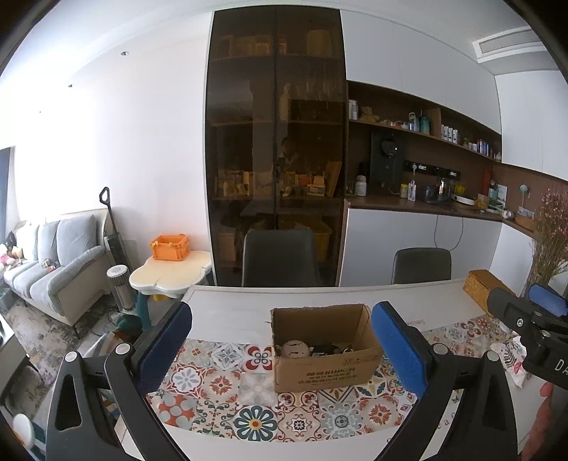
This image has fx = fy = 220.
- Of the orange crate at [169, 246] and the patterned table mat at [256, 401], which lies nearer to the camera?
- The patterned table mat.
- Of the open cardboard box at [328, 375] and the spot at pixel [354, 72], which lies nearer to the camera?
- The open cardboard box at [328, 375].
- Of the spot at pixel [304, 145] and the spot at pixel [176, 149], which lies nearer to the camera?
- The spot at pixel [304, 145].
- Of the spot at pixel [336, 58] and the spot at pixel [356, 128], which lies nearer to the camera?
- The spot at pixel [336, 58].
- distance from camera to the spot at pixel [317, 251]? Round it.
- 1.5 m.
- need distance the open cardboard box at [328, 375] to the patterned table mat at [256, 401]
Round it.
- 0.2 m.
- The spot at pixel [378, 192] is how far from the camera? Round it.
- 1.5 m.
- how far is it the spot at pixel [176, 149] to the orange crate at [169, 246]
Round it.
- 0.8 m.
